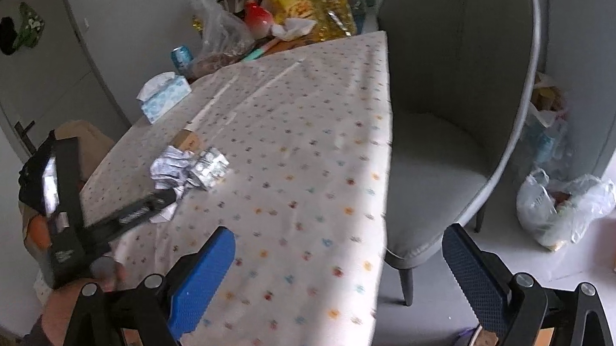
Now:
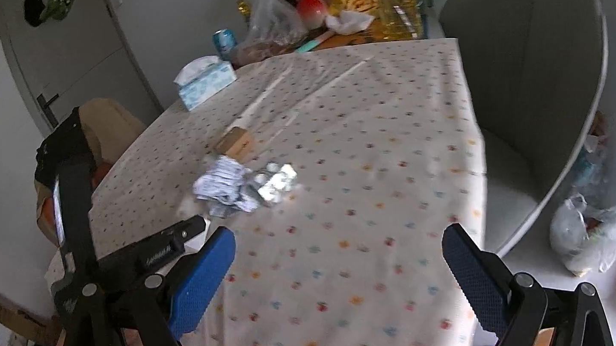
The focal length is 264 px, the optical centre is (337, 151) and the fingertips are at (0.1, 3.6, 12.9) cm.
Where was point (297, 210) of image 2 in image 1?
[226, 189]
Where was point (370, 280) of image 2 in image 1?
[275, 237]
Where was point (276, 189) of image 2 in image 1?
[212, 175]
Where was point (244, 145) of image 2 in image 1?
[190, 144]
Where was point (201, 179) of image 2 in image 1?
[156, 162]
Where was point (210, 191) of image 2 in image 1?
[164, 171]
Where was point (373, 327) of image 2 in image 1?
[276, 276]
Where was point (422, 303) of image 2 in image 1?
[316, 254]
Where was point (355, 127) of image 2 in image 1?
[279, 118]
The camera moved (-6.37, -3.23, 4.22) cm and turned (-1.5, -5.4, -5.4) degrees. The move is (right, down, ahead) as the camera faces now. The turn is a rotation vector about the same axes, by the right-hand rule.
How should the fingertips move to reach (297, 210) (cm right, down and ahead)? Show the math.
In image 1: (226, 189)
Lens distortion: too large to triangulate
Estimated depth ~ 24.9 cm
Right of the camera ~ -3.9 cm
Down from the camera ~ 5.7 cm
Offset = (right, down, depth) - fingertips = (-3.9, 5.7, 24.9) - (0.1, 3.6, 12.9) = (-4.0, 2.1, 12.0) cm
If I closed now, would that point be between the fingertips? no
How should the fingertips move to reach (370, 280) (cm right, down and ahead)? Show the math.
In image 1: (275, 237)
Lens distortion: too large to triangulate
Estimated depth ~ 17.9 cm
Right of the camera ~ 2.4 cm
Down from the camera ~ 9.6 cm
Offset = (right, down, depth) - fingertips = (2.4, 9.6, 17.9) - (0.1, 3.6, 12.9) = (2.3, 6.0, 5.0) cm
If I closed now, would that point be between the fingertips? no
